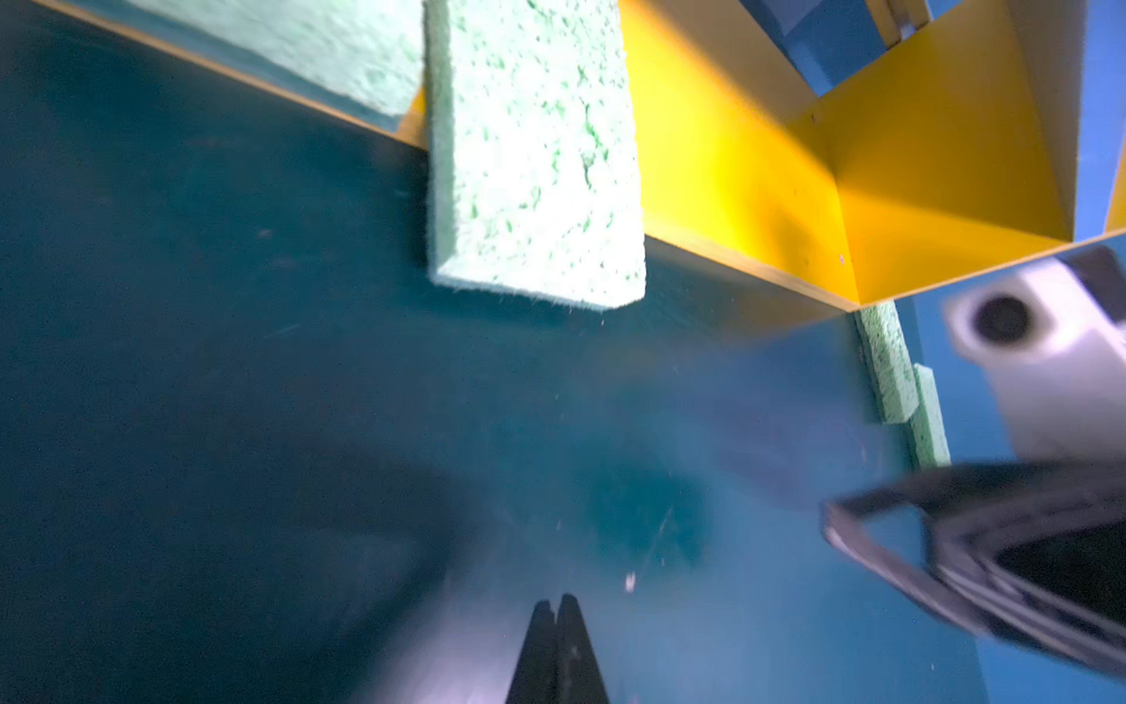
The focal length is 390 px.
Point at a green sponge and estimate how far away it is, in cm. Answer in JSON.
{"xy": [877, 321], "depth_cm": 36.0}
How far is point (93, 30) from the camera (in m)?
0.08
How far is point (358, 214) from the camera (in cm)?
10.8
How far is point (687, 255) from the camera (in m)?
0.21
